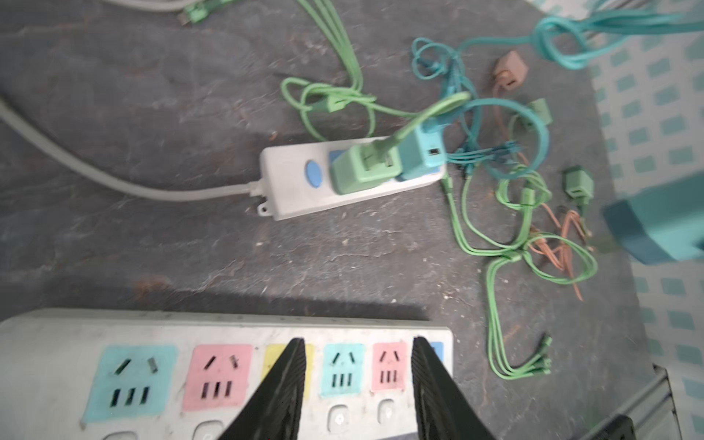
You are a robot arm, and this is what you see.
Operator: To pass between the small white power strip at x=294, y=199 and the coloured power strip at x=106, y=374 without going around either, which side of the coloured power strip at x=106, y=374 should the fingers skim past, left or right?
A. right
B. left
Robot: A. right
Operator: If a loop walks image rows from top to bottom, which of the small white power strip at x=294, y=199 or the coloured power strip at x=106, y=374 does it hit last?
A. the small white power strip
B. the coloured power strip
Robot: B. the coloured power strip
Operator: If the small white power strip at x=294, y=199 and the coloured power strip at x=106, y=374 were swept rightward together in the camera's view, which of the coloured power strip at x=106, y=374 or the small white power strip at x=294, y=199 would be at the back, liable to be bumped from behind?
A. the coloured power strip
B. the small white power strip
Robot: A. the coloured power strip
